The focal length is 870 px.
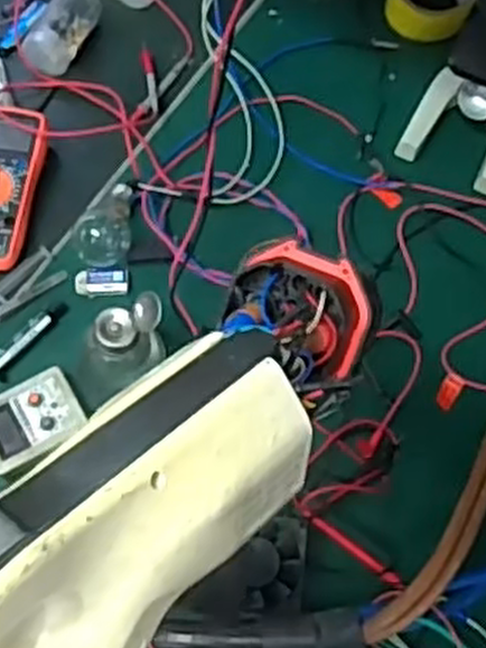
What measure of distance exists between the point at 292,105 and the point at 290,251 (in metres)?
0.560

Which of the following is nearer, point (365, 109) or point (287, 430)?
point (287, 430)

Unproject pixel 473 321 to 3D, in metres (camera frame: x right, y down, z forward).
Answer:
(0.223, -0.002, 0.881)

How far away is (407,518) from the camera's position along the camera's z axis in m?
0.785

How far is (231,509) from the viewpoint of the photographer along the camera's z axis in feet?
1.040

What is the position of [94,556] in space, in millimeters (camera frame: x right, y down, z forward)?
(-49, 77, 285)

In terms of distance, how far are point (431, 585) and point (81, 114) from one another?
23.58 inches

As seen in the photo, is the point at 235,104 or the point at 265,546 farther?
the point at 235,104

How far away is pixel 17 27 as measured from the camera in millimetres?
961

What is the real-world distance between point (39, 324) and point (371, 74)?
0.467 metres

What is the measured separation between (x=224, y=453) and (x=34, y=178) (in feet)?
2.044

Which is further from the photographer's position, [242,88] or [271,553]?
[242,88]

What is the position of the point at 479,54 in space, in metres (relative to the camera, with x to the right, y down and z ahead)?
(0.222, -0.256, 0.854)

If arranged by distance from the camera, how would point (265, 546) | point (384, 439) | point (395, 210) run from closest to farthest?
point (265, 546)
point (384, 439)
point (395, 210)

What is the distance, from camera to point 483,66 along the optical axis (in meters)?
0.860

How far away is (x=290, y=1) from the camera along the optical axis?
1.028 metres

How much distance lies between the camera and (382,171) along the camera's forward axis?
93.6 centimetres

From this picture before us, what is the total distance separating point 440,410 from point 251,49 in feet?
1.447

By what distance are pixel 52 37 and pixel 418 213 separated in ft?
1.455

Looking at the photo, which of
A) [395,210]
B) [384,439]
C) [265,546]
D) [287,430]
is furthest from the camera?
[395,210]

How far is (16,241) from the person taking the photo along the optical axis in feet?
2.775

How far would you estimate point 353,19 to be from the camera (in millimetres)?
1027

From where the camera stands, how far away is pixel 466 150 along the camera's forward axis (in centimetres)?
95.0
